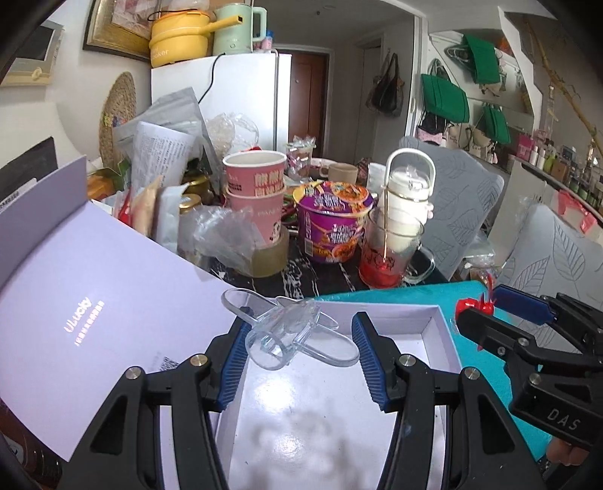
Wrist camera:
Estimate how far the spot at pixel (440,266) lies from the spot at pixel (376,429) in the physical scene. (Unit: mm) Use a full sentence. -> The real-world distance between the spot at pixel (376,429) and the spot at pixel (440,266) is approximately 534 mm.
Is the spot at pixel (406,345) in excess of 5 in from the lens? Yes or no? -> yes
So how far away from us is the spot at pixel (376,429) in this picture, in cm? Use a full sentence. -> Looking through the camera, the spot at pixel (376,429) is about 17.2 cm away.
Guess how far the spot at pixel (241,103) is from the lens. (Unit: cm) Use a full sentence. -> The spot at pixel (241,103) lies at roughly 65.7 cm from the camera.
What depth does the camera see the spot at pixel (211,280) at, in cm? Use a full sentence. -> Along the camera's viewing axis, the spot at pixel (211,280) is 21.9 cm out.
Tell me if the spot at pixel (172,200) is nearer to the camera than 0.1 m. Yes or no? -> no
